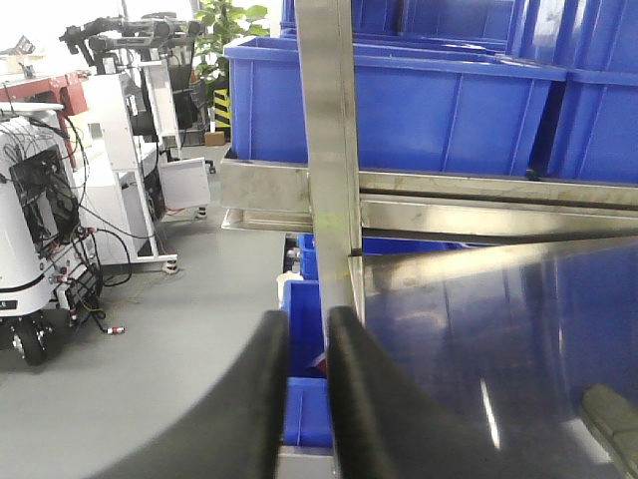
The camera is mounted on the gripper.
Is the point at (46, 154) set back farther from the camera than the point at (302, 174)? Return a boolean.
true
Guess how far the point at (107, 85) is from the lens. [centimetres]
around 205.6 cm
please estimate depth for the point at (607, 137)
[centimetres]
around 72.3 cm
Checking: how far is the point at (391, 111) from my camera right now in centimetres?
around 70.6 cm
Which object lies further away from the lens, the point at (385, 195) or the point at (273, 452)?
the point at (385, 195)
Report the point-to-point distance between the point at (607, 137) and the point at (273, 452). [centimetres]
around 79.9 cm
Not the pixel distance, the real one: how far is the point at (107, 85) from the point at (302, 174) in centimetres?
around 167.2 cm
